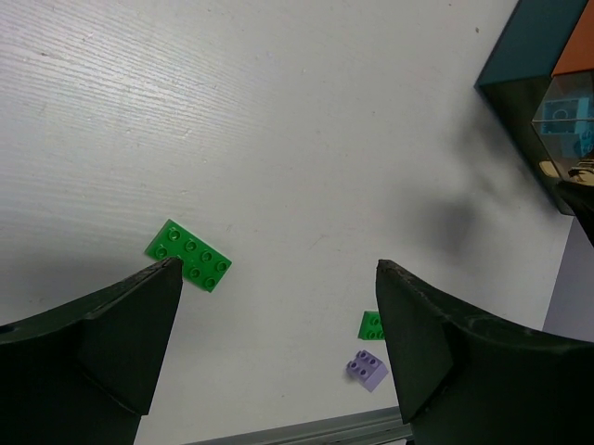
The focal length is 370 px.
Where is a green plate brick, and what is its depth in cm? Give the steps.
Location: (188, 255)
Opposite edges: (156, 235), (220, 278)
Size in the image = √((220 − 156)² + (278 − 235)²) = 77 px
Actual size ≈ 6.4 cm
Distance from the camera = focal length × actual size ÷ size in the image = 370 × 6.4 ÷ 77 = 30.8 cm
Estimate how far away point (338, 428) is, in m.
0.43
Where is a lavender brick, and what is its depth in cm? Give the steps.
Location: (367, 368)
Opposite edges: (354, 359), (381, 380)
Size in the image = √((381 − 354)² + (380 − 359)²) = 34 px
Actual size ≈ 3.6 cm
Distance from the camera = focal length × actual size ÷ size in the image = 370 × 3.6 ÷ 34 = 39.2 cm
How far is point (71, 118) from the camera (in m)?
0.24
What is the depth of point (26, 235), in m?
0.24
